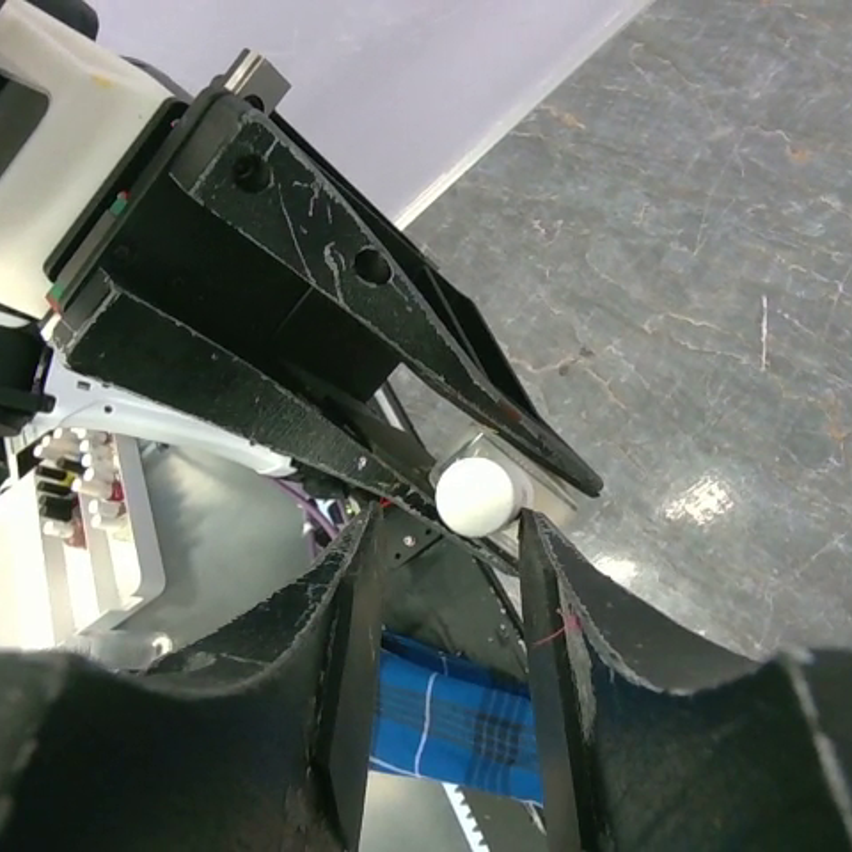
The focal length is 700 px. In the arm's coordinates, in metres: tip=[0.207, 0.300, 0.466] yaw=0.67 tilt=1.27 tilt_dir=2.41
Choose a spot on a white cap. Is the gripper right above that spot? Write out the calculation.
White cap: pixel (483, 496)
Going straight down, the gripper lands at: (507, 546)
Error right in the image: about 0.010 m (as if seen from straight overhead; perspective puts the point's pixel left of the landing spot)
Error up in the image: about 0.004 m
Image right, in the arm's axes = (cos(yaw), sin(yaw)) = (cos(0.67), sin(0.67)) = (0.784, 0.621)
Image up, in the arm's axes = (-sin(yaw), cos(yaw)) = (-0.621, 0.784)
Move = error right * image right + error up * image up = 0.010 * (0.784, 0.621) + 0.004 * (-0.621, 0.784) = (0.005, 0.009) m
New position = tip + move = (0.207, 0.300) + (0.005, 0.009) = (0.212, 0.309) m
Length of the move = sqrt(0.005^2 + 0.009^2) = 0.010 m
Lined up (within 0.02 m)? 0.010 < 0.02, so yes
